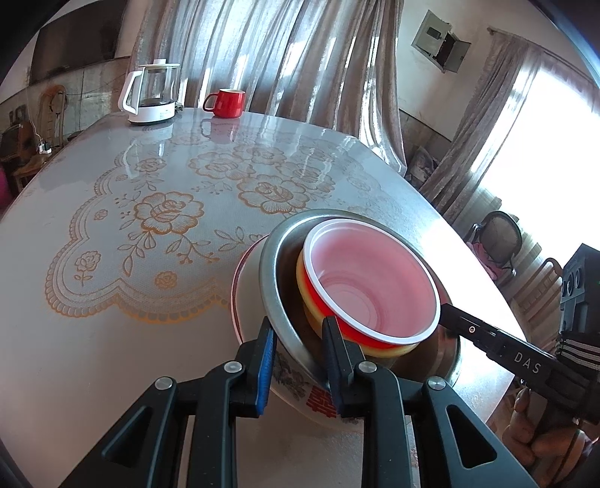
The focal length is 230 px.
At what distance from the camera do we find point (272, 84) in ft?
4.435

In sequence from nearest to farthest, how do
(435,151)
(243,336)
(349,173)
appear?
1. (243,336)
2. (349,173)
3. (435,151)

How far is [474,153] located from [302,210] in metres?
2.369

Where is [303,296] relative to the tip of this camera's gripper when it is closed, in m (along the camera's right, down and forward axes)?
(0.003, -0.014, 0.007)

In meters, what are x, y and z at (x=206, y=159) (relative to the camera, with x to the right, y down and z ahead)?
(-0.160, -0.179, 0.351)

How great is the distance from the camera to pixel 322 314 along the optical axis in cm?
12.8

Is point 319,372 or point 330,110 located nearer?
point 319,372

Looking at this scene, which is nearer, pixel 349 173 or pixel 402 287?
pixel 402 287

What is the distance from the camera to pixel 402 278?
187 mm

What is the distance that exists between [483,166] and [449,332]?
241.4 centimetres

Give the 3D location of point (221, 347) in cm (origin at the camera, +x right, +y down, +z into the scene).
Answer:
(-5.9, 6.5, 16.0)

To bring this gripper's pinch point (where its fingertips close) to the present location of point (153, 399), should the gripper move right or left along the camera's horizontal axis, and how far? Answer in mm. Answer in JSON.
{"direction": "left", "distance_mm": 48}

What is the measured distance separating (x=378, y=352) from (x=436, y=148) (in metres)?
2.993

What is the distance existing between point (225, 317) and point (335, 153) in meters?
0.544

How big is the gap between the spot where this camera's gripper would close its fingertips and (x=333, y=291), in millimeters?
70

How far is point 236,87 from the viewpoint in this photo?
1.286 meters

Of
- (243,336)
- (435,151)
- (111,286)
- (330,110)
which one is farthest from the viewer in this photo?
(435,151)

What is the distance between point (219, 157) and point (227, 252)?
0.774 feet

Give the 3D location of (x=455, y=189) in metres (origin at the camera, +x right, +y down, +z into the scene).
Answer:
(1.607, -0.752, 1.888)

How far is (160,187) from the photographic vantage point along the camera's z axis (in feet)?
0.866

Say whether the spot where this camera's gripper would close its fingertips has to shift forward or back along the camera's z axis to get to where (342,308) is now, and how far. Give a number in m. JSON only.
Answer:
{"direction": "forward", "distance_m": 0.055}

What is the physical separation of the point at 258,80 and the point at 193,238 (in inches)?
68.29

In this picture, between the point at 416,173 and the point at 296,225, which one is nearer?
the point at 296,225

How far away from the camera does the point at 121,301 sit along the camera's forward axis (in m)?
0.150

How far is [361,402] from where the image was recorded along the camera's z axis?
64mm

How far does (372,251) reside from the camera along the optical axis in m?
0.198

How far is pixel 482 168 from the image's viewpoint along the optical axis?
1583 mm
